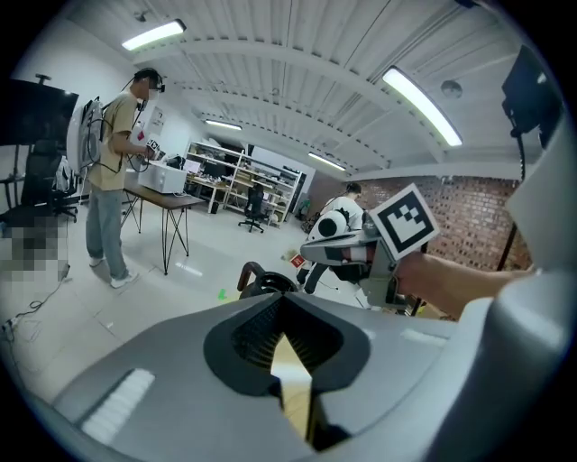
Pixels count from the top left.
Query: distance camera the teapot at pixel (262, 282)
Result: It's 0.271 m away.
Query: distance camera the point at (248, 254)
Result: It's 2.155 m away.
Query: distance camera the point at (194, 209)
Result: It's 2.971 m away.
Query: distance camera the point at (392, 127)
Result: It's 1.620 m away.
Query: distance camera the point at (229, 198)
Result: It's 4.221 m away.
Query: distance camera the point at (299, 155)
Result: It's 4.197 m away.
